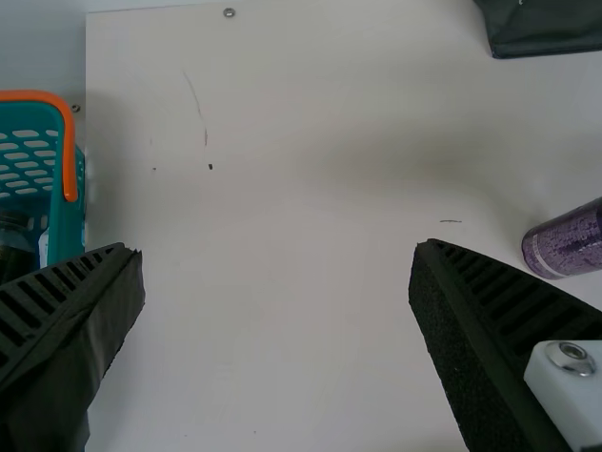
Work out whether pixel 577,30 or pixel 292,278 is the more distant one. Pixel 577,30
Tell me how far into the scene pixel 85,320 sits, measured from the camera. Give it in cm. 8.2 cm
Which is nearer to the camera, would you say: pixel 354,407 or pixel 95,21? Pixel 354,407
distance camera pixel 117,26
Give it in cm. 43.3 cm
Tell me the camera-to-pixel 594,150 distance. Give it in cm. 42.1 cm
